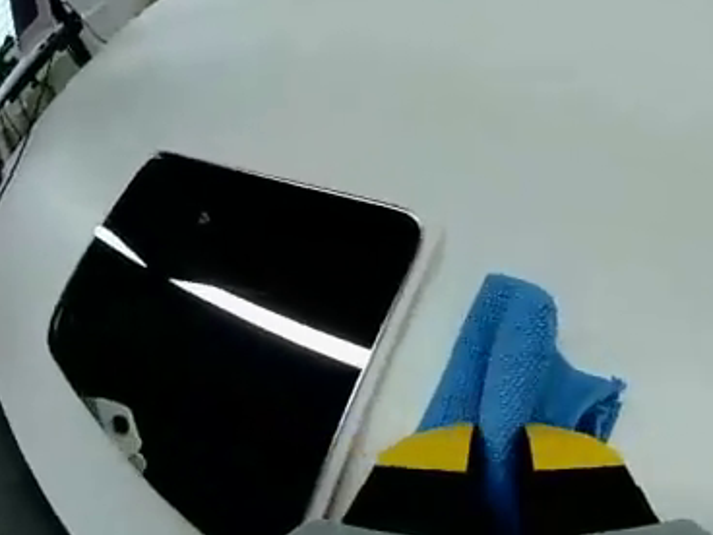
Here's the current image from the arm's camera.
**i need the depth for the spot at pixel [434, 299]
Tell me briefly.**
Maybe 15.2cm.

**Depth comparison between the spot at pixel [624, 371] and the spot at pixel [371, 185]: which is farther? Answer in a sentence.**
The spot at pixel [371, 185] is further away.

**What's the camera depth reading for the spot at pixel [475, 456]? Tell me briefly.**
Estimated at 9.1cm.

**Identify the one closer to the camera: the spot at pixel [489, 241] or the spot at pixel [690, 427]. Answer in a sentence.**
The spot at pixel [690, 427] is the nearer one.

